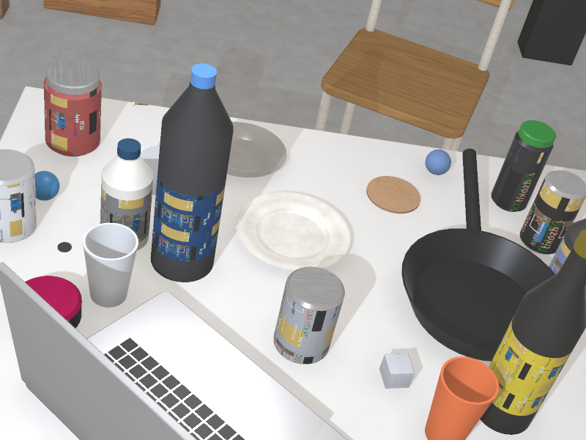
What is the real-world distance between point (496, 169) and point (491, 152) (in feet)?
5.83

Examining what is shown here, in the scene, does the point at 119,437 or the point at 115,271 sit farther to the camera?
the point at 115,271

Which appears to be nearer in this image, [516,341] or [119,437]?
[119,437]

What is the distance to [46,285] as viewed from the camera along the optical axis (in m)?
1.11

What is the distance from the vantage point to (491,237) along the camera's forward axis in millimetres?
1316

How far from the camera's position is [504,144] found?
10.823 feet

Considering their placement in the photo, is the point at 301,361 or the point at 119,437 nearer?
the point at 119,437

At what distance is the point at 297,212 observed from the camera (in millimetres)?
1340

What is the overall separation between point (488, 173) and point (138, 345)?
0.71 meters

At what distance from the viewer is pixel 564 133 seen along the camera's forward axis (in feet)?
11.24

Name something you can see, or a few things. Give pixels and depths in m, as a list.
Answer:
- pan [469,279]: 1.293 m
- jar [72,107]: 1.292 m

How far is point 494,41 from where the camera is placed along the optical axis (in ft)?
8.81

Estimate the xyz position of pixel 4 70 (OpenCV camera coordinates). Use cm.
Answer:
(-102.7, -53.2, 312.6)

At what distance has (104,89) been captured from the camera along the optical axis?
3.14 meters

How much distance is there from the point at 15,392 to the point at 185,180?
0.32m

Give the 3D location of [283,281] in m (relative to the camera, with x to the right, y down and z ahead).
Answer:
(-0.013, 0.087, 1.232)

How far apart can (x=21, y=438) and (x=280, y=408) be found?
0.975 feet

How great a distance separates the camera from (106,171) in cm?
115.9
